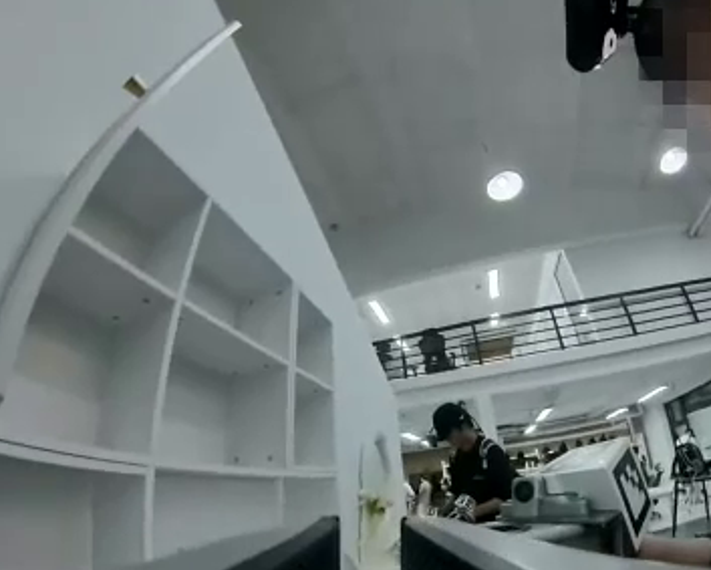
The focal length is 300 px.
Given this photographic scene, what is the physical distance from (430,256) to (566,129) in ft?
11.047

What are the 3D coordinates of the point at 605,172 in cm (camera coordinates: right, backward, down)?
(461.2, -488.7, -245.7)

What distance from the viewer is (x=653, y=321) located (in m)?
4.039

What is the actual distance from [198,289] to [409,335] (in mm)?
5332

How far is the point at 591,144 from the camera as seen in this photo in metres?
4.613

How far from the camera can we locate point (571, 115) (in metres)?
4.365

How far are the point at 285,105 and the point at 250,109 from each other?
3472 mm

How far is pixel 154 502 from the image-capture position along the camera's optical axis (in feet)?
1.792

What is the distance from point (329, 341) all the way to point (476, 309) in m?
5.601

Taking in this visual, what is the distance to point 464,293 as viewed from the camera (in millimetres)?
6250

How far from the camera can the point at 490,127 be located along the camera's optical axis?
4.766 meters

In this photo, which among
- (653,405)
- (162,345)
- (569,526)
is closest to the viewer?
(569,526)

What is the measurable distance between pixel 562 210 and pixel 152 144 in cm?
672.7

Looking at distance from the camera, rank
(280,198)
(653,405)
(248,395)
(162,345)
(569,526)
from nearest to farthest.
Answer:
(569,526) < (162,345) < (248,395) < (280,198) < (653,405)

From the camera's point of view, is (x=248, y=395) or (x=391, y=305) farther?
(x=391, y=305)

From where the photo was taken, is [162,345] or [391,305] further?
[391,305]

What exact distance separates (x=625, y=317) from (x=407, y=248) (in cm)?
437.3

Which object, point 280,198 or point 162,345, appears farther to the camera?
point 280,198

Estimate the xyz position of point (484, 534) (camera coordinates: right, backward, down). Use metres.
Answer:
(0.041, -0.068, 0.076)

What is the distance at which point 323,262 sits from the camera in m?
2.265

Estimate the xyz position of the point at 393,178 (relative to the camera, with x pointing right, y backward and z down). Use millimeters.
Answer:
(665, -5602, -1947)

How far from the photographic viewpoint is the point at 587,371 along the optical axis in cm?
403.5

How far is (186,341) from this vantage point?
719 millimetres
